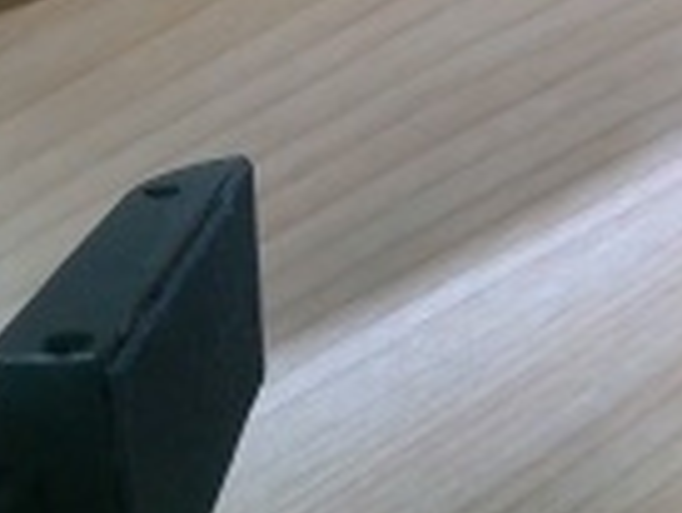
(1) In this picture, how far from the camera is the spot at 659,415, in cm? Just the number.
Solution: 14.5
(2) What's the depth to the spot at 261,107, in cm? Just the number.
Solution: 17.5
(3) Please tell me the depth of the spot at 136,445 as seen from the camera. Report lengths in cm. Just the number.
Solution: 7.3
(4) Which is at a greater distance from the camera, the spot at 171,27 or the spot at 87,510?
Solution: spot at 171,27
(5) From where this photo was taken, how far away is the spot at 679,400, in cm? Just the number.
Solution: 14.6
